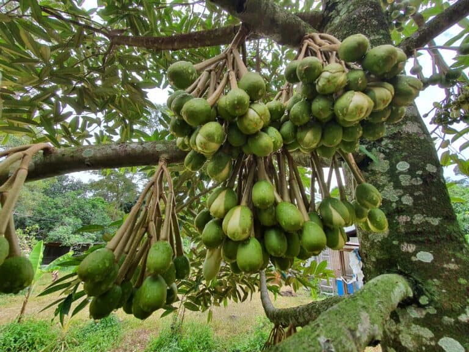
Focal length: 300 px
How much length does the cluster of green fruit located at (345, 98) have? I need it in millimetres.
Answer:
132mm
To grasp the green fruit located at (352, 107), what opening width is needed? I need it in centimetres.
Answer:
2.7cm
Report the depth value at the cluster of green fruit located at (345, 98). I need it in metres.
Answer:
0.259m
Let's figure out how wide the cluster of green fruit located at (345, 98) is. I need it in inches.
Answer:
3.6in
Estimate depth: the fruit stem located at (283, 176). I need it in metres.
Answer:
0.315m
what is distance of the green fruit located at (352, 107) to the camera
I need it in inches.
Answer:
10.0in
